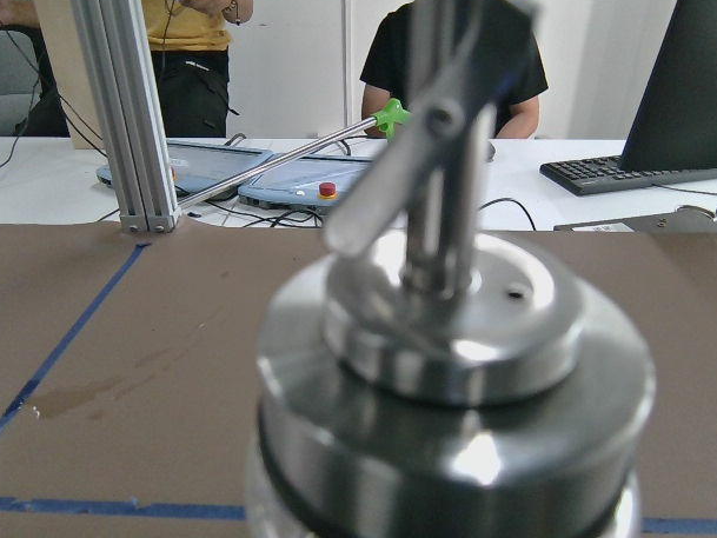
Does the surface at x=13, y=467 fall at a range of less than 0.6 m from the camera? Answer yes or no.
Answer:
Yes
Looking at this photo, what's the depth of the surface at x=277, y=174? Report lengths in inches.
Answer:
40.7
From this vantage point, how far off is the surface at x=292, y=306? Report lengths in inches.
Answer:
6.2
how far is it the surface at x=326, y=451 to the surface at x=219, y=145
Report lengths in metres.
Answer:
1.146
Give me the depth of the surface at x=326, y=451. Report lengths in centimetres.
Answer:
12.6
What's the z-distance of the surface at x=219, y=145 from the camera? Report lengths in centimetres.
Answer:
118.9
